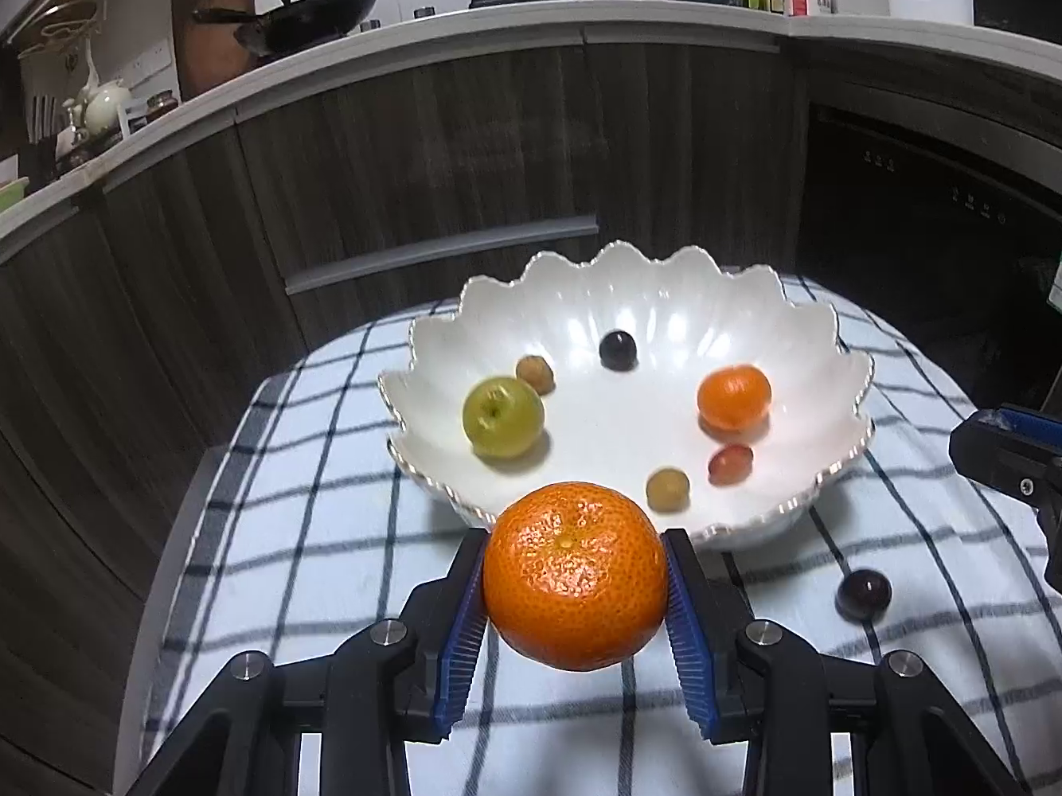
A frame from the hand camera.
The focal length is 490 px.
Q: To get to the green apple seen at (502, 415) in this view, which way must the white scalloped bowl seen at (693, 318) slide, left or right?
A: Left.
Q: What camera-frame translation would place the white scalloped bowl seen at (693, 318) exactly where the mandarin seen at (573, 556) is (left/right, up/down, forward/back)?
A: Left: 0.092 m / down: 0.105 m / back: 0.269 m.
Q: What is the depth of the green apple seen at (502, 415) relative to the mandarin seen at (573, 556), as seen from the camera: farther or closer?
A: Farther.
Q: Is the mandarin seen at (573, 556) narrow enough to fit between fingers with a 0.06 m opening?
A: Yes.
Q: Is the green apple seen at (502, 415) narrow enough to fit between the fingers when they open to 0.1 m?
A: Yes.
